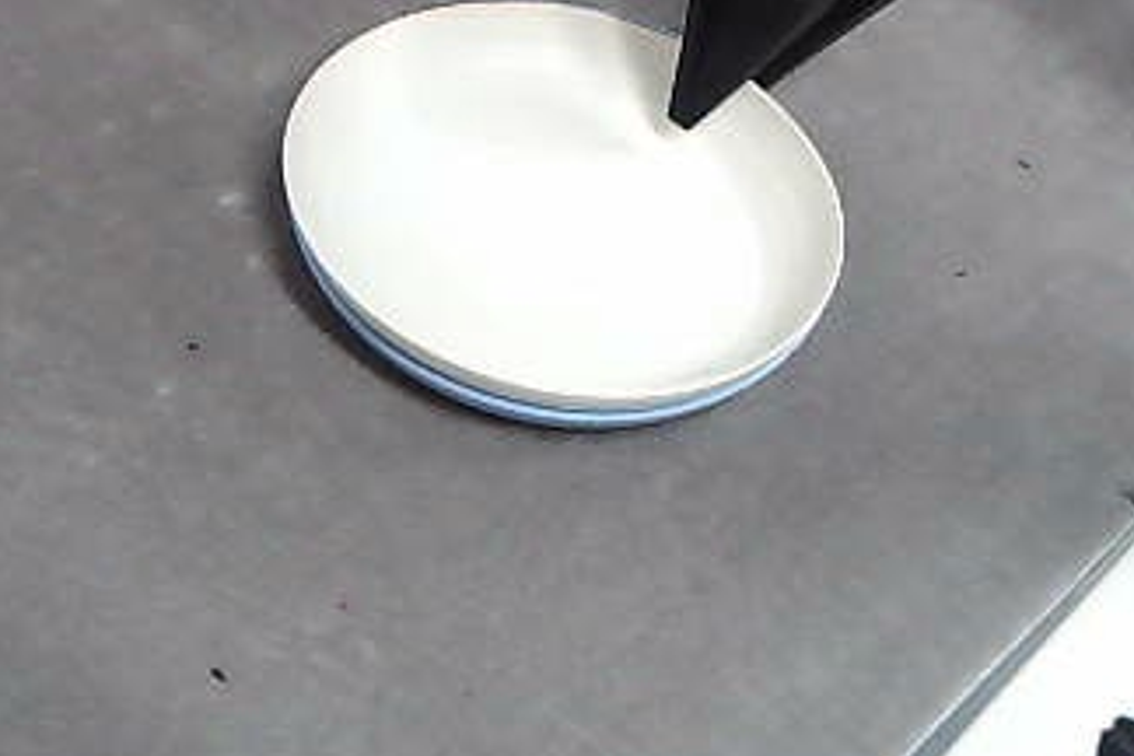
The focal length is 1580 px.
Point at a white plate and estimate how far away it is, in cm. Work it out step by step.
Position in the image: (498, 194)
Edges: (292, 206), (838, 206)
Apparent size = 838 − 292 = 546 px
Actual size ≈ 19.9 cm
Distance = focal length × actual size / apparent size = 1580 × 19.9 / 546 = 57.6 cm
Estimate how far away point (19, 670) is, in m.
0.457
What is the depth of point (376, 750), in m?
0.459
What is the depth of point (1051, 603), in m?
0.527
